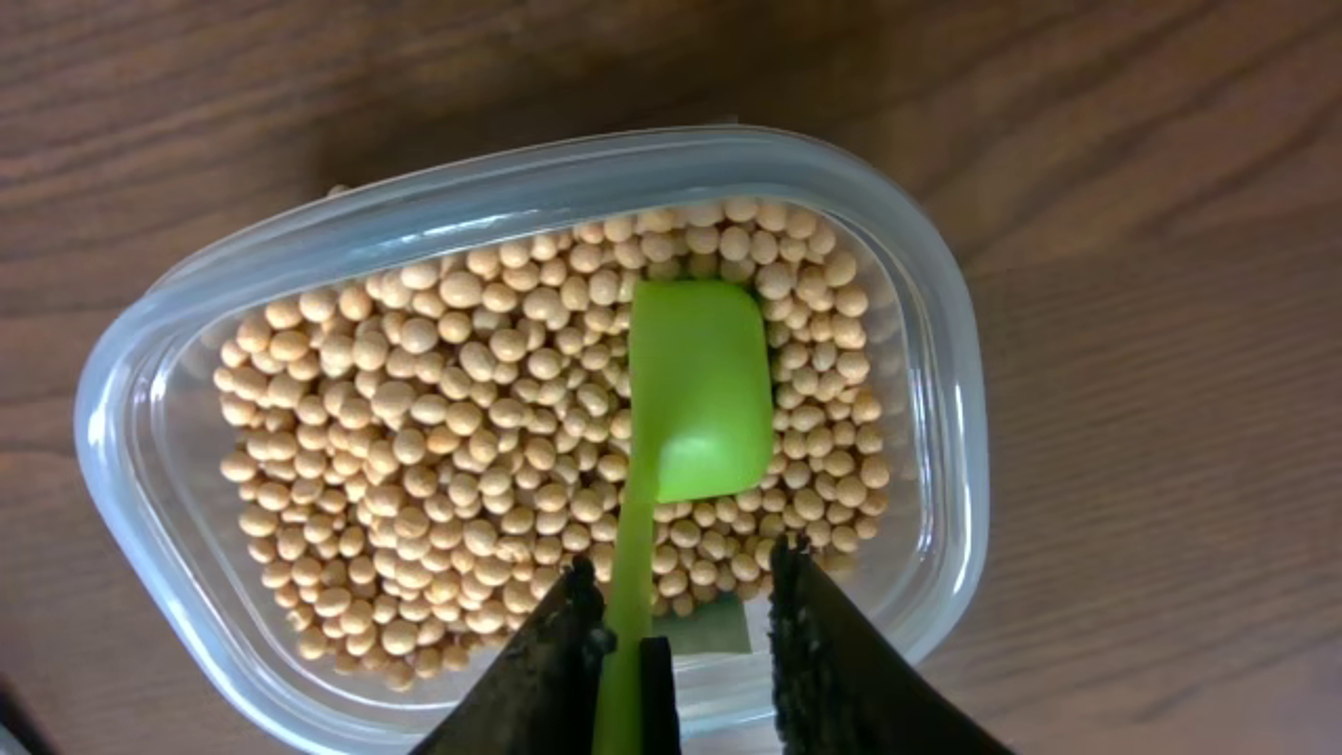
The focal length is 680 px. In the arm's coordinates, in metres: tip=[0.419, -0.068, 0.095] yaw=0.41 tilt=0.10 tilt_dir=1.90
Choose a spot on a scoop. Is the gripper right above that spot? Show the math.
Scoop: pixel (701, 401)
Where the gripper would land: (663, 623)
Gap right in the picture ≈ 0.007 m
Gap up in the picture ≈ 0.018 m
Picture right, in the arm's axes = (cos(yaw), sin(yaw)) = (cos(0.41), sin(0.41)) = (0.917, 0.399)
Picture up, in the arm's axes = (-sin(yaw), cos(yaw)) = (-0.399, 0.917)
Move = gap right · picture right + gap up · picture up = 0.007 · (0.917, 0.399) + 0.018 · (-0.399, 0.917) = (-0.001, 0.019) m
New position = tip + move = (0.419, -0.068) + (-0.001, 0.019) = (0.418, -0.049) m
Length of the move = √((-0.001)² + 0.019²) = 0.019 m
Lined up (within 0.02 m)? 0.019 < 0.02, so yes
